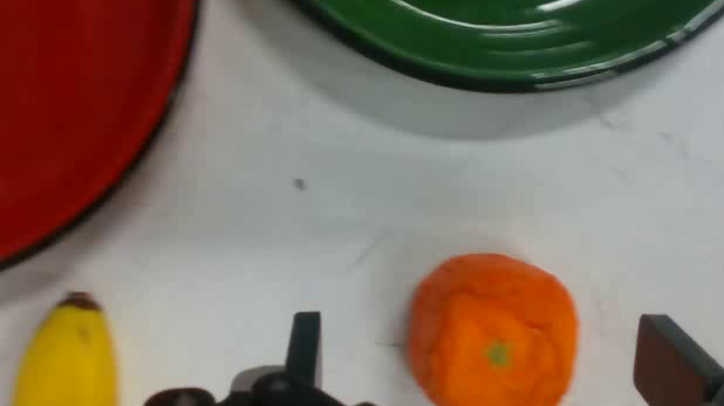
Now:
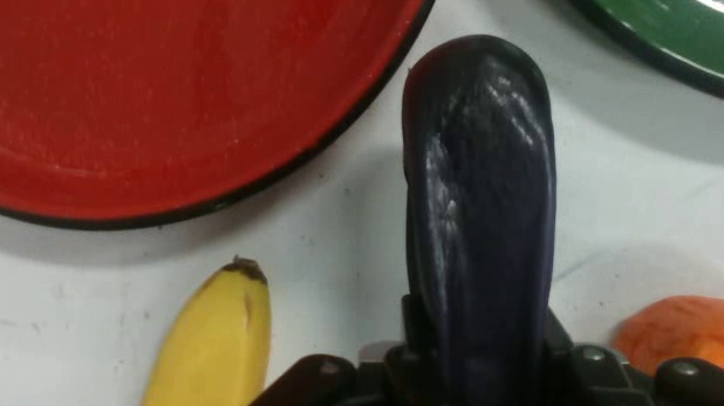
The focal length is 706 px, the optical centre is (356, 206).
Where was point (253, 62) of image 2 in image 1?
[57, 110]
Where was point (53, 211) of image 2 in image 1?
out of view
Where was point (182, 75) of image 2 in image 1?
out of view
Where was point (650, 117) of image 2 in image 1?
[412, 108]
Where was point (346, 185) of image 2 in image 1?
[164, 208]
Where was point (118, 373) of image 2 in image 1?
out of view
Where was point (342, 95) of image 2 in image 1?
[137, 132]
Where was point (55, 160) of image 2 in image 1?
out of view
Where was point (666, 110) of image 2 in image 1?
[423, 101]
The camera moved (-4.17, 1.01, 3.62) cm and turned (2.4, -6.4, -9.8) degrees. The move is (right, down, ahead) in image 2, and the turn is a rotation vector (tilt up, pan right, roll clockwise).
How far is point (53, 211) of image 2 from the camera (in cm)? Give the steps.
Same point in image 1: out of view, so can't triangulate
Estimated depth ~ 24.1 cm
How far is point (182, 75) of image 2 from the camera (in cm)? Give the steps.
Same point in image 1: out of view, so can't triangulate
Estimated depth ~ 26.8 cm
